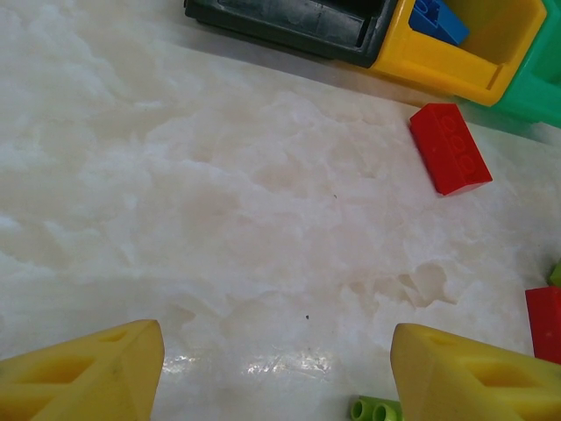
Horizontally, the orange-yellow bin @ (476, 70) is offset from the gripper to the right.
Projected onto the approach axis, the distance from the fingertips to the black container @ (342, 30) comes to 6 inches.
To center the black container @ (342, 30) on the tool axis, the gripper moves 2 inches right and 3 inches up.
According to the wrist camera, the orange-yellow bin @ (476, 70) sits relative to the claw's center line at 2 inches up.
